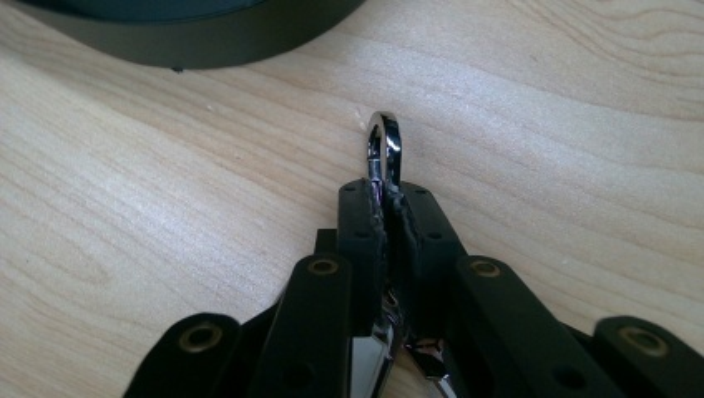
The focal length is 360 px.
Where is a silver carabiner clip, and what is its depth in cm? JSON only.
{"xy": [384, 135], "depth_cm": 8.4}
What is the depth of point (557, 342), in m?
0.053
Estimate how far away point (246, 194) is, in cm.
11.1
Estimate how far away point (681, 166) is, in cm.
11.2
